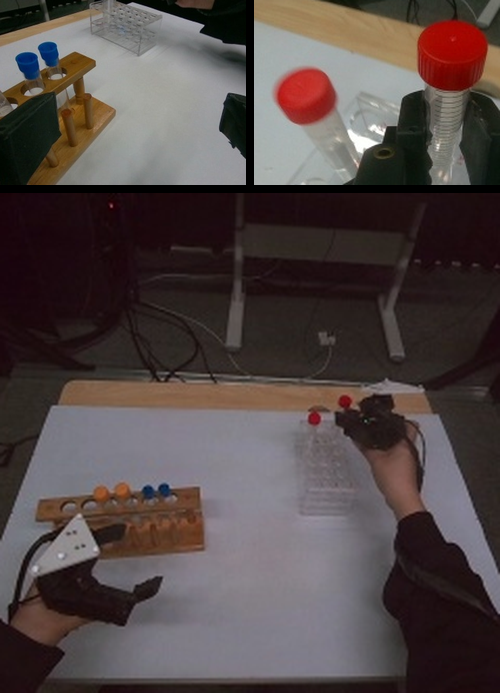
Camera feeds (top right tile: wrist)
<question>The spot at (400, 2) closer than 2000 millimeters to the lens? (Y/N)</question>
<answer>Y</answer>
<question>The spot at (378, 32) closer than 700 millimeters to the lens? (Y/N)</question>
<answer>Y</answer>
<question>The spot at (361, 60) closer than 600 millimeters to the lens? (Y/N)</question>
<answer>Y</answer>
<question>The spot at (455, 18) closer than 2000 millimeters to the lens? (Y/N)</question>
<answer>Y</answer>
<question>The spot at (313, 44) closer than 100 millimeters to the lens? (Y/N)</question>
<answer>N</answer>
